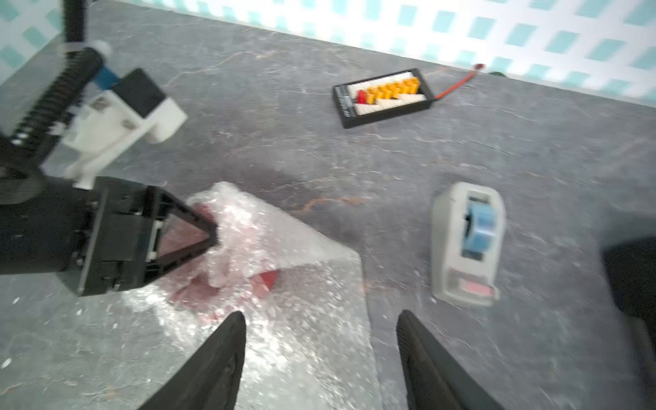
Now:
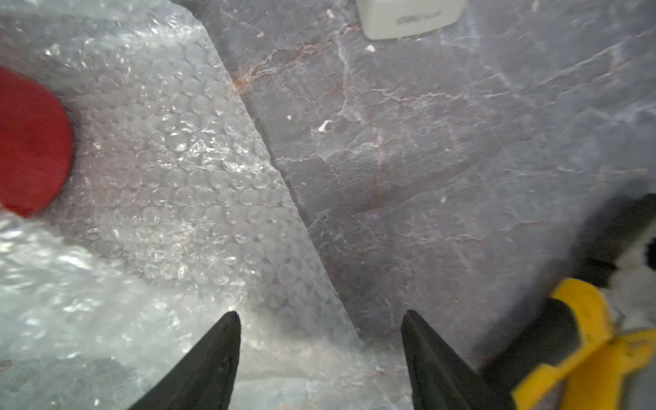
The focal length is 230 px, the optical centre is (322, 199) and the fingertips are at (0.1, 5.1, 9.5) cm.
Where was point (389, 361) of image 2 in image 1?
out of view
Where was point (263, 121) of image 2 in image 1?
[371, 312]
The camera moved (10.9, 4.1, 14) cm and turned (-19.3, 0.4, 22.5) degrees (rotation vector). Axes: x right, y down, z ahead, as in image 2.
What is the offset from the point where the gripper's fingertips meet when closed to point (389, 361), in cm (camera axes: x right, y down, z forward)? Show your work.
Same point in image 1: out of view, so can't triangulate
Depth by eye ≈ 11.9 cm
Right of the camera ≈ 3.5 cm
Down from the camera ≈ 7.8 cm
From the fingertips = (right, down, depth) - fingertips = (3.5, 7.8, 11.9) - (0.1, 5.1, 9.5) = (3.4, 2.7, 2.4) cm
Would the fingertips close on that exact spot? no
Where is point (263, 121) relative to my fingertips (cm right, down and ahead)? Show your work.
Same point in image 1: (371, 312)
Lens distortion: small
Without the rotation = (371, 312) rotated by (19.3, -0.4, -22.5) degrees = (387, 205)
Shift in x = 387 - 263 = 124 px
Pixels from centre = 387 - 322 = 65 px
Depth = (focal length * move right - pixels from centre * move ahead) / shift = (230 * 10.9 - 65 * 14) / 124 = (2507 - 910) / 124 = 1597 / 124 = 12.9 cm
Right of the camera ≈ -3.3 cm
Down from the camera ≈ -4.1 cm
From the fingertips = (right, down, depth) - fingertips = (-3.3, -4.1, 12.9) - (0.1, 5.1, 9.5) = (-3.4, -9.2, 3.4) cm
Would the fingertips close on that exact spot? no
